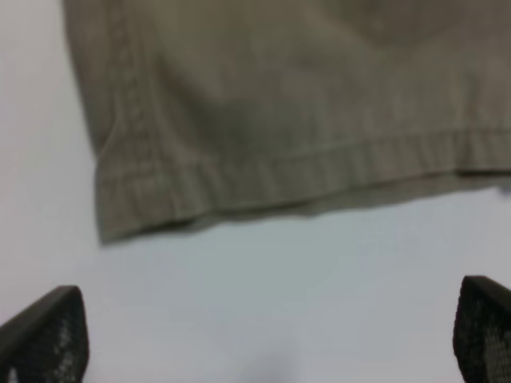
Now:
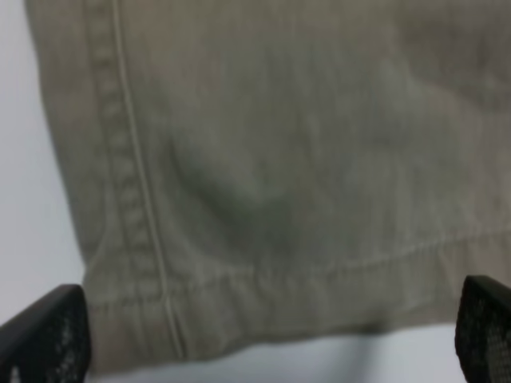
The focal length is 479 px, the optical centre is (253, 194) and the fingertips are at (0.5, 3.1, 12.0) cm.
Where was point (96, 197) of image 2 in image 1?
[106, 98]
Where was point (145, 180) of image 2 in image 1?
[143, 83]
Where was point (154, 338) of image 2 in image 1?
[150, 203]
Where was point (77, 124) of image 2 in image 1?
[94, 44]
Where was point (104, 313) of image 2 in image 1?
[114, 186]
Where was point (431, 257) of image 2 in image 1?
[349, 154]
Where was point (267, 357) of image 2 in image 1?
[231, 230]
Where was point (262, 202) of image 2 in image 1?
[225, 104]
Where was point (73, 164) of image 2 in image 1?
[90, 75]
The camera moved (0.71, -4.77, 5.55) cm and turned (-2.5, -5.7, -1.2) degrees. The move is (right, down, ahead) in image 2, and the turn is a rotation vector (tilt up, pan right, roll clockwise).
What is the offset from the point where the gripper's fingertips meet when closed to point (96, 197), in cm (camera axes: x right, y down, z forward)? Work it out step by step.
In image 1: (106, 98)
Lens distortion: small
Without the rotation = (106, 98) rotated by (2.5, 5.7, 1.2) degrees = (158, 76)
Shift in y = 76 - 197 = -121 px
Pixels from centre = 76 - 194 = -118 px
Depth = (focal length * move down - pixels from centre * move ahead) / shift = (479 * (-4.77) - (-118) * 5.55) / (-121) = (-2284.83 - (-654.9)) / (-121) = -1629.93 / (-121) = 13.5 cm
Right of the camera = (x - centre x) * depth / focal length = (96 - 253) * 13.5 / 479 = -4.4 cm
Down from the camera = (y - centre y) * depth / focal length = (197 - 194) * 13.5 / 479 = 0.1 cm
Offset = (right, down, depth) - fingertips = (-4.4, 0.1, 13.5) - (0.5, 3.1, 12.0) = (-4.9, -3.0, 1.5) cm
Between the fingers? no
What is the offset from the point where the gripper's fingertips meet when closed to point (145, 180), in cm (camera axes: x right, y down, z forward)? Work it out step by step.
In image 1: (143, 83)
Lens distortion: small
Without the rotation = (143, 83) rotated by (2.5, 5.7, 1.2) degrees = (194, 61)
Shift in y = 61 - 180 = -119 px
Pixels from centre = 61 - 194 = -133 px
Depth = (focal length * move down - pixels from centre * move ahead) / shift = (479 * (-4.77) - (-133) * 5.55) / (-119) = (-2284.83 - (-738.15)) / (-119) = -1546.68 / (-119) = 13.0 cm
Right of the camera = (x - centre x) * depth / focal length = (145 - 253) * 13.0 / 479 = -2.9 cm
Down from the camera = (y - centre y) * depth / focal length = (180 - 194) * 13.0 / 479 = -0.4 cm
Offset = (right, down, depth) - fingertips = (-2.9, -0.4, 13.0) - (0.5, 3.1, 12.0) = (-3.4, -3.5, 1.0) cm
Between the fingers? no
